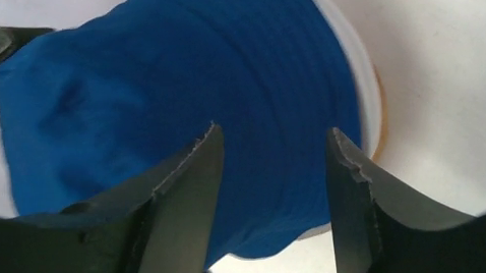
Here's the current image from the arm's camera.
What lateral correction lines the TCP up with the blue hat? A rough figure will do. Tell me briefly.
Something like 0.03 m left.
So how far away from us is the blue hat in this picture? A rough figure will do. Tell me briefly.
Estimated at 0.21 m.
